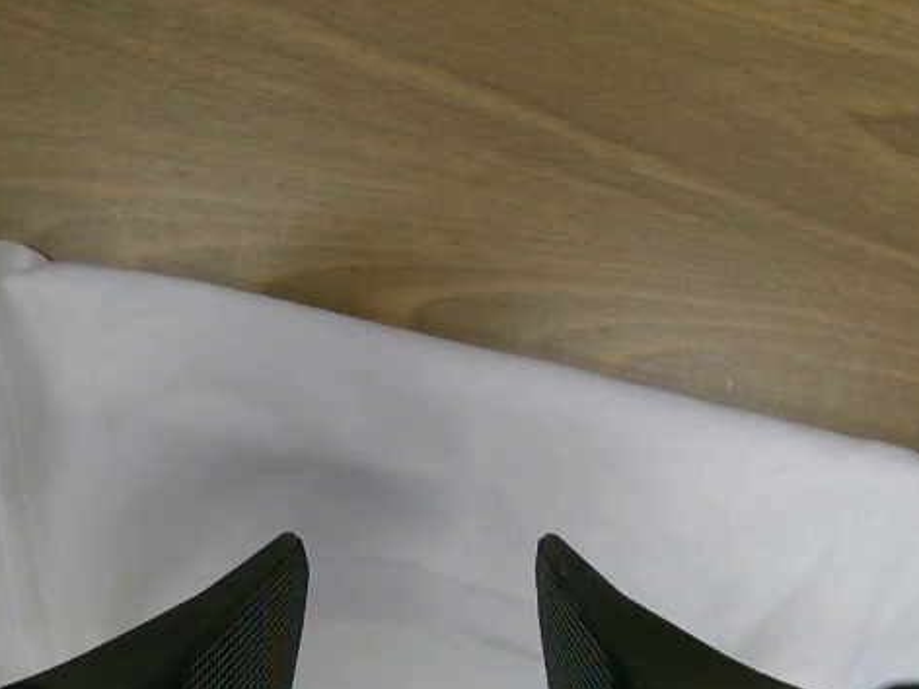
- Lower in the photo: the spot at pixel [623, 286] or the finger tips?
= the finger tips
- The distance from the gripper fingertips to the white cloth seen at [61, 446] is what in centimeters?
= 9.2
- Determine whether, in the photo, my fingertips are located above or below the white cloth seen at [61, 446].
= below
